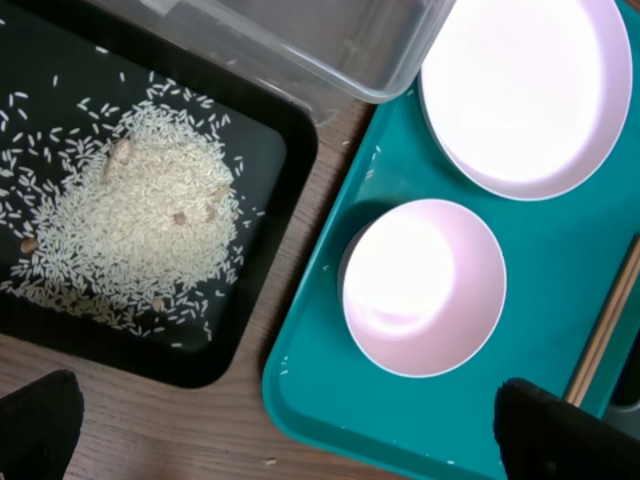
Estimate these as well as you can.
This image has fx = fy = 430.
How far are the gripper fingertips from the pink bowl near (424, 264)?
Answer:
around 9.9 in
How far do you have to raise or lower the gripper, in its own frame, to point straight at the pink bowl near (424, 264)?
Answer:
3.4 in down
